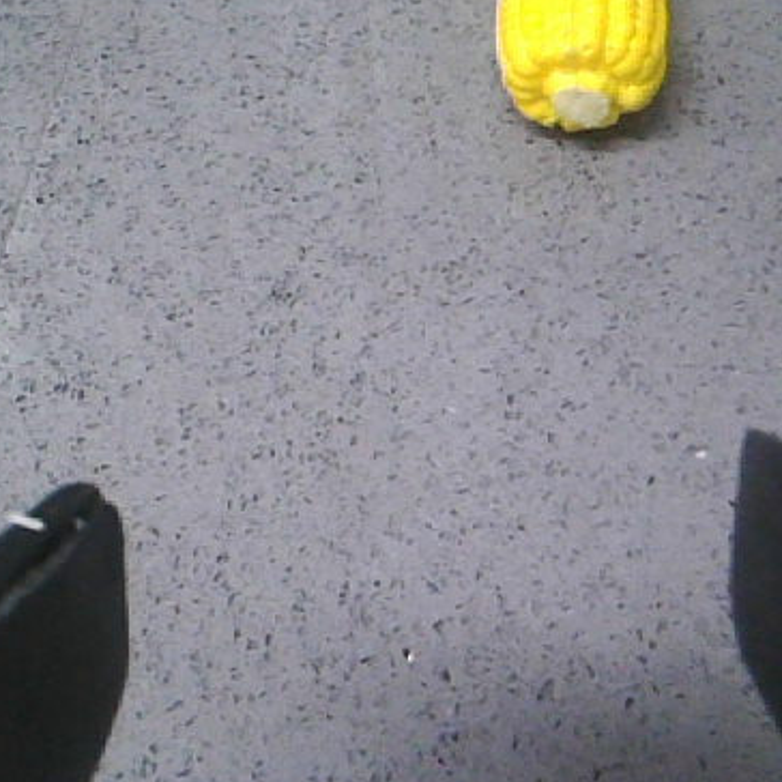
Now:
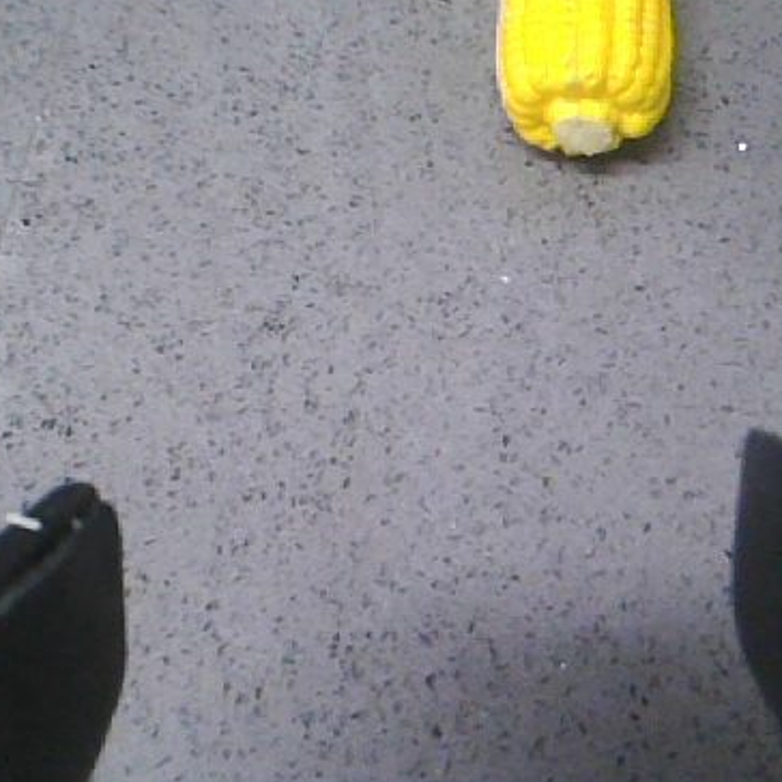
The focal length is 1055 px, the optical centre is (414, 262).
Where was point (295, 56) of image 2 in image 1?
[301, 45]
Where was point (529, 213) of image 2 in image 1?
[530, 187]
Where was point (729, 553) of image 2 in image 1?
[732, 503]
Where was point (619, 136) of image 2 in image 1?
[617, 109]
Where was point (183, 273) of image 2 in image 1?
[192, 246]
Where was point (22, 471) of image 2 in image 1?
[35, 432]
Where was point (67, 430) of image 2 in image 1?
[79, 394]
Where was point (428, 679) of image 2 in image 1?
[436, 625]
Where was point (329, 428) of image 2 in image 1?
[337, 389]
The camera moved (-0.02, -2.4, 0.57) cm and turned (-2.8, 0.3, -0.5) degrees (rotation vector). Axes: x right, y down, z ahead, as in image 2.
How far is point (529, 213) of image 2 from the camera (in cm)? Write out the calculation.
Match in image 1: (530, 187)
Lens distortion: small
With the camera's turn undone = (530, 187) rotated by (2.8, -0.3, 0.5) degrees = (526, 136)
Disparity in y = 136 - 213 = -77 px
Pixels from centre = 136 - 262 = -126 px
Depth = (focal length · move down - pixels from centre · move ahead) / disparity = (1055 · (-2.4) - (-126) · 0.57) / (-77) = (-2532 - (-71.82)) / (-77) = -2460.18 / (-77) = 32.0 cm
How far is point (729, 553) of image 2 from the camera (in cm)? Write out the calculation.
Match in image 1: (732, 503)
Lens distortion: small
With the camera's turn undone = (732, 503) rotated by (2.8, -0.3, 0.5) degrees = (721, 452)
Disparity in y = 452 - 553 = -101 px
Pixels from centre = 452 - 262 = 190 px
Depth = (focal length · move down - pixels from centre · move ahead) / disparity = (1055 · (-2.4) - 190 · 0.57) / (-101) = (-2532 - 108.3) / (-101) = -2640.3 / (-101) = 26.1 cm
